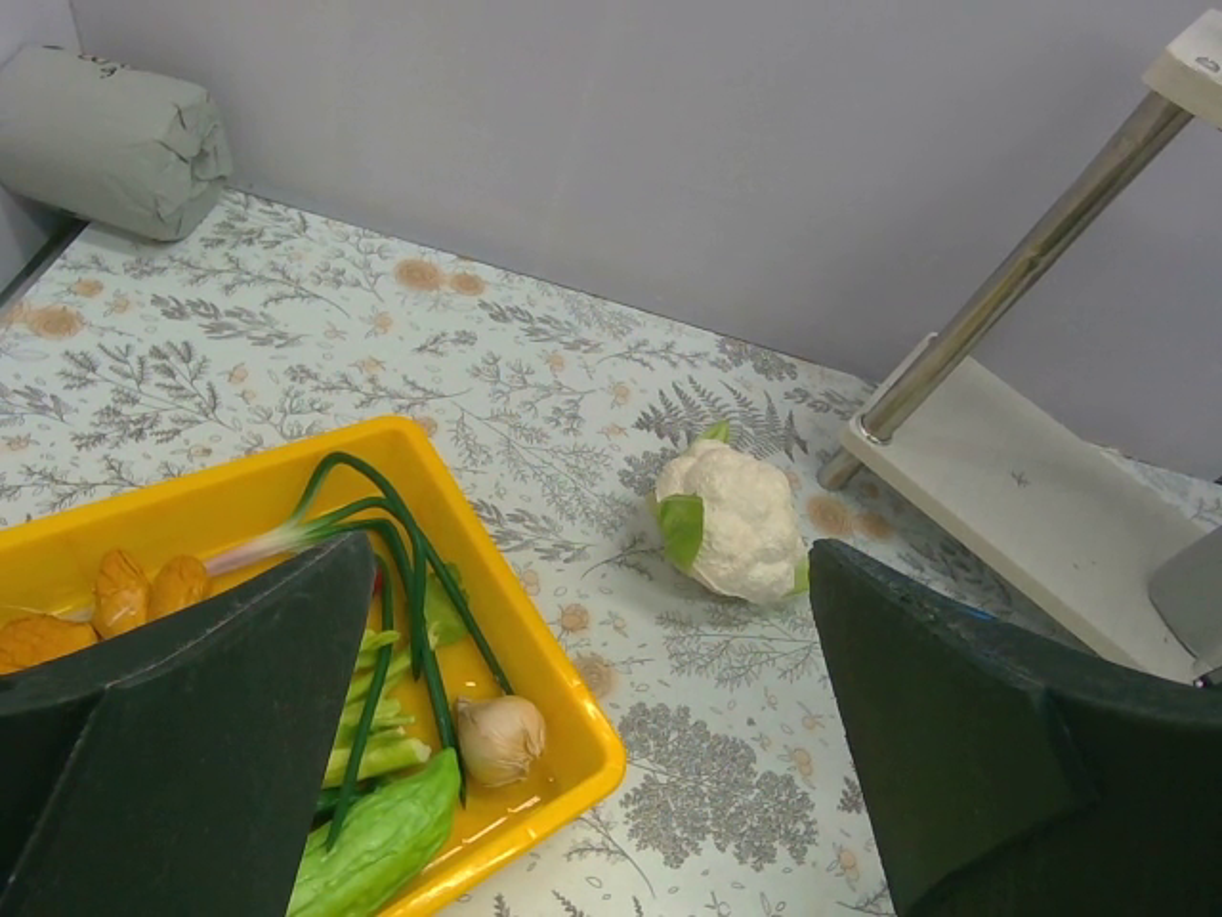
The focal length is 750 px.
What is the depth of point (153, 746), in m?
0.078
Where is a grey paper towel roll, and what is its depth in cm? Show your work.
Location: (117, 144)
Endpoints: (89, 219), (129, 70)
Apparent size = √((129 - 89)² + (219 - 70)²) = 154 px
True size ≈ 10.5 cm
Depth = focal length · true size / apparent size = 750 · 10.5 / 154 = 51.1 cm
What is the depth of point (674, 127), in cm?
56.8
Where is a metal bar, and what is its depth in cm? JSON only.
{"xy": [1156, 119], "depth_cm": 37.0}
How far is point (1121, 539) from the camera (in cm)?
57.9
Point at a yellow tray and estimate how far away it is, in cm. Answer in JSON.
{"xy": [201, 514], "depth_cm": 39.4}
